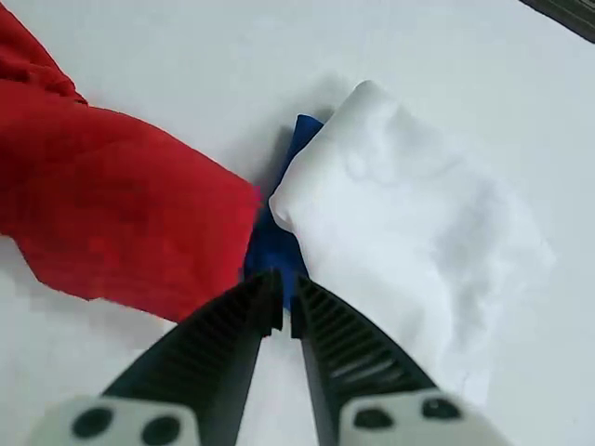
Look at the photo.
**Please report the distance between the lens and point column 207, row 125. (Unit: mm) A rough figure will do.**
265 mm, roughly.

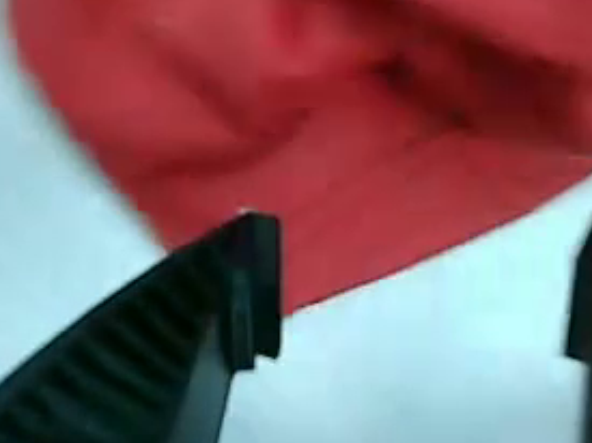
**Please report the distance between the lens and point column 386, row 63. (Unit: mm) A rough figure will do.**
185 mm, roughly.

